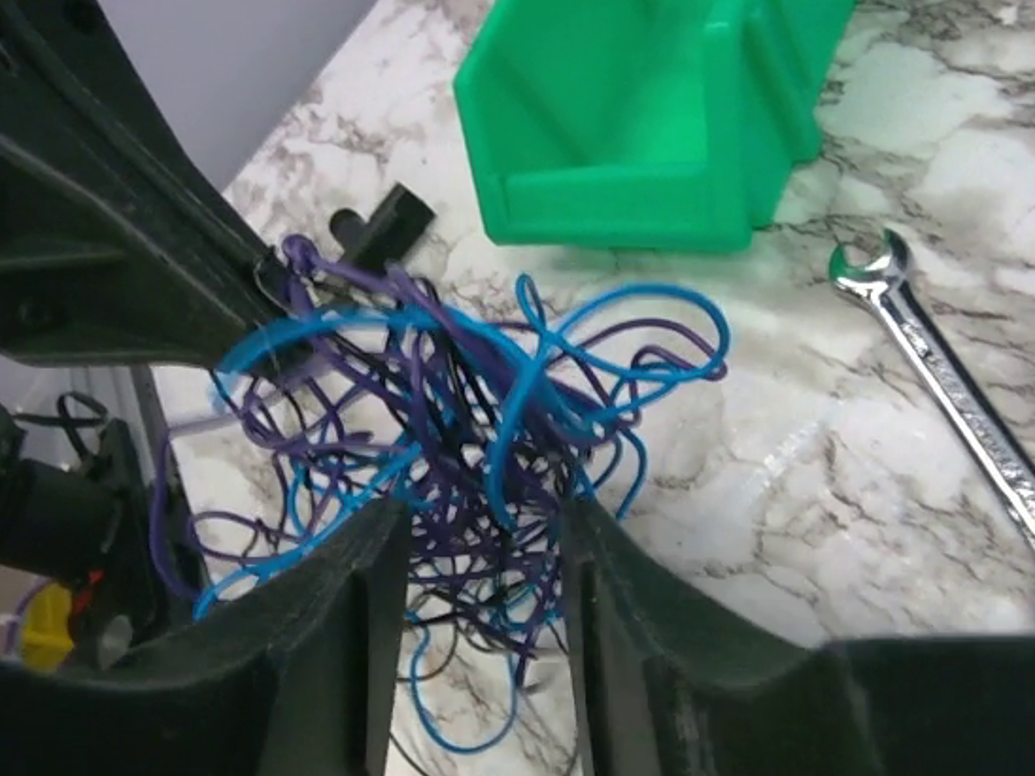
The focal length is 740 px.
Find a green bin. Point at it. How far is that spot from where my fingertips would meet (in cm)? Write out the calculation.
Where the fingertips would meet: pixel (484, 515), depth ≈ 14.9 cm
Green bin: pixel (637, 93), depth ≈ 34.0 cm
Ahead = object depth - fingertip depth = 34.0 - 14.9 = 19.1 cm
Right of the fingertips ≈ 6.2 cm
Down from the fingertips ≈ -16.9 cm
Distance = √(ahead² + right² + down²) = √(19.1² + 6.2² + (-16.9)²) = 26.2 cm
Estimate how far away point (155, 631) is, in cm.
38.8
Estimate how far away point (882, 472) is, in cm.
21.3
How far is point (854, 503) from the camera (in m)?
0.214
